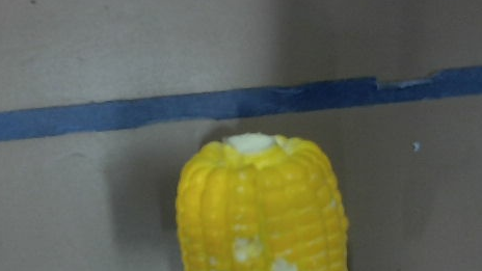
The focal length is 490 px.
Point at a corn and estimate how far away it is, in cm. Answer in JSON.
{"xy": [262, 220], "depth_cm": 13.3}
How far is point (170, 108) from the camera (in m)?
0.169
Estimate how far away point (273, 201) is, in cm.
13.3
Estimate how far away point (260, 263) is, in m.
0.135
